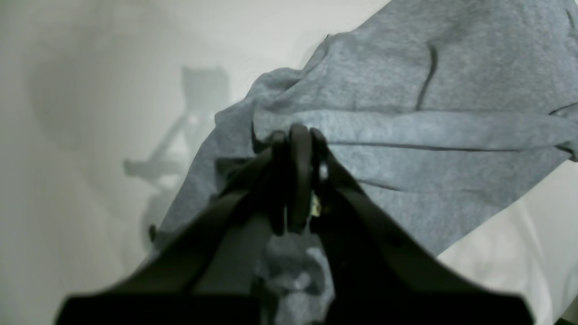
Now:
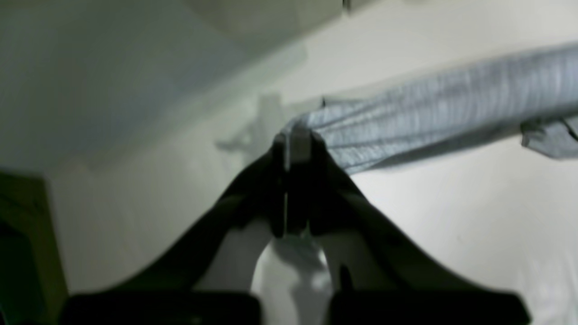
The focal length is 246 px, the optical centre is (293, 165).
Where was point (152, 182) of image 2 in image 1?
out of view
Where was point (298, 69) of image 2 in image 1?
out of view
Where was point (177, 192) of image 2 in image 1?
out of view
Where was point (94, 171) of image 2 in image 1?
out of view
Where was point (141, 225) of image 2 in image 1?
out of view
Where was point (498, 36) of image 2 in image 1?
out of view
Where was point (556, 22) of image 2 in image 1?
out of view
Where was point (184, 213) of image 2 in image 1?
out of view
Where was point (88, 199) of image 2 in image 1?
out of view
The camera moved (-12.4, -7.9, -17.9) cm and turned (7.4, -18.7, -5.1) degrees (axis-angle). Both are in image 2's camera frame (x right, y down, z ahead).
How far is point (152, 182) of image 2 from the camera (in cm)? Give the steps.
Same point in image 1: out of view, so can't triangulate
Depth by eye ≈ 51.4 cm
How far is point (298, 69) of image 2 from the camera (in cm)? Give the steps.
Same point in image 1: out of view, so can't triangulate
Depth by eye ≈ 47.5 cm
